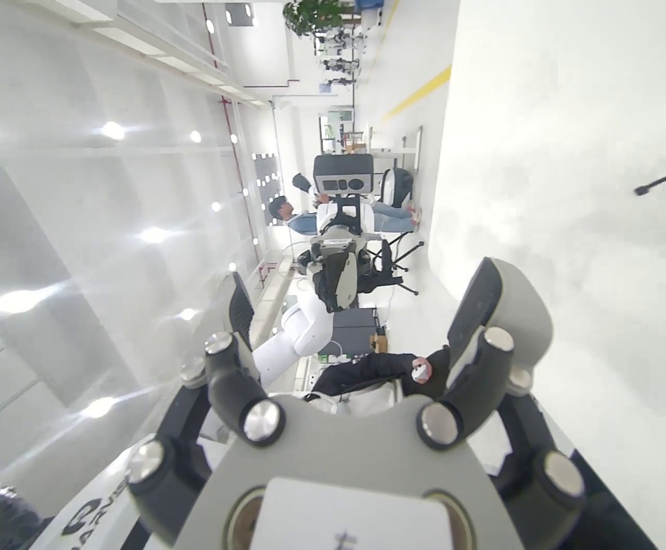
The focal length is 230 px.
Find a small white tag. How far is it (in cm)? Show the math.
Location: (302, 514)
Endpoints: (259, 513), (447, 513)
Apparent size = 447 - 259 = 188 px
Real size ≈ 3.6 cm
Distance from the camera = focal length * real size / apparent size = 230 * 3.6 / 188 = 4.4 cm
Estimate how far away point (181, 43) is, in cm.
442.3
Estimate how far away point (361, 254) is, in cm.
27.7
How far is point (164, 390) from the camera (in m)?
3.916
